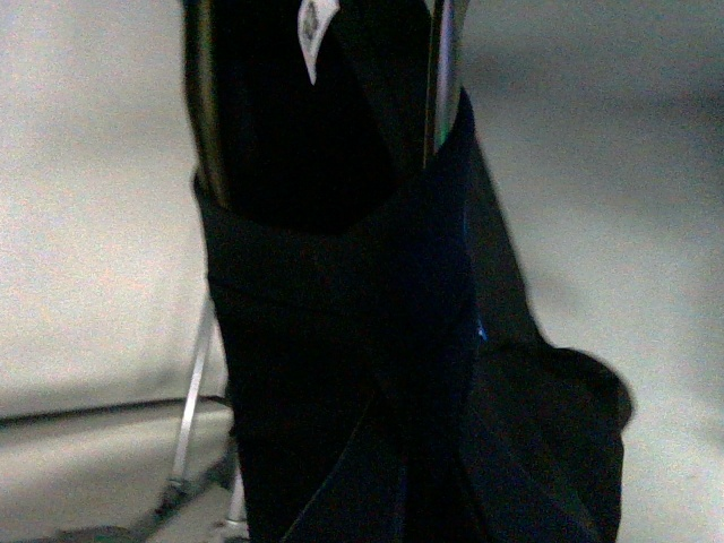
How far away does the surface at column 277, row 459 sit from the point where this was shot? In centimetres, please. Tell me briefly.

From the lens, the surface at column 277, row 459 is about 12.2 centimetres away.

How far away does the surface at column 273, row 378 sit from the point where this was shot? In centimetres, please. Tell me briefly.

From the lens, the surface at column 273, row 378 is about 12.2 centimetres away.

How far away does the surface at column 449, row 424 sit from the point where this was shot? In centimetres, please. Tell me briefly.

From the lens, the surface at column 449, row 424 is about 7.0 centimetres away.

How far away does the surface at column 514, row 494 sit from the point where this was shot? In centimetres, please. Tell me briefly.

From the lens, the surface at column 514, row 494 is about 6.1 centimetres away.

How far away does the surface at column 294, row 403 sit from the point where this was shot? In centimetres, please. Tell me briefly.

From the lens, the surface at column 294, row 403 is about 11.9 centimetres away.

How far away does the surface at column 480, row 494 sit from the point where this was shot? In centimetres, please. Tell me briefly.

From the lens, the surface at column 480, row 494 is about 6.0 centimetres away.

